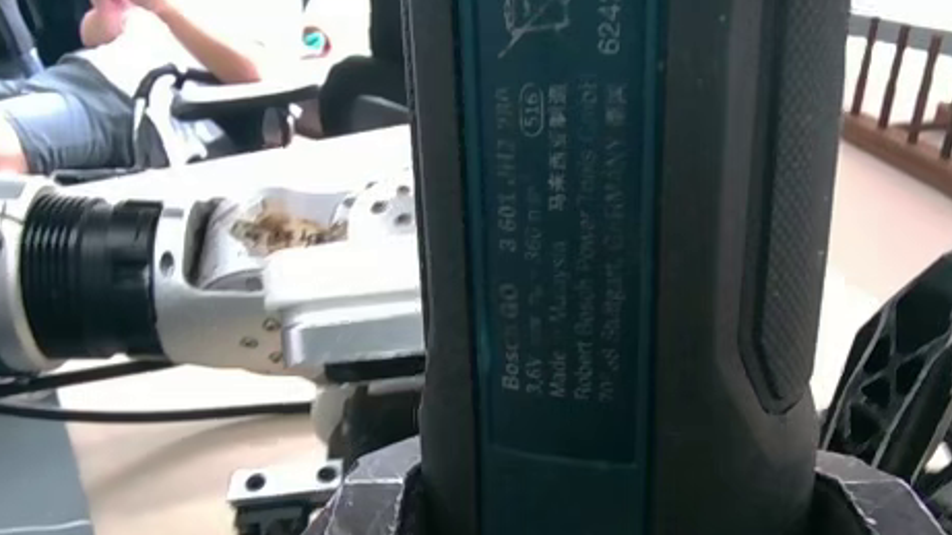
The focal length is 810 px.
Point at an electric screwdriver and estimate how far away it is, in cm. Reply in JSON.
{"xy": [626, 44], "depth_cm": 5.8}
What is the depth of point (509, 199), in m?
0.06
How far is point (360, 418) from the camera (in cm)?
20.9
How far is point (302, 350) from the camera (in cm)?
16.6
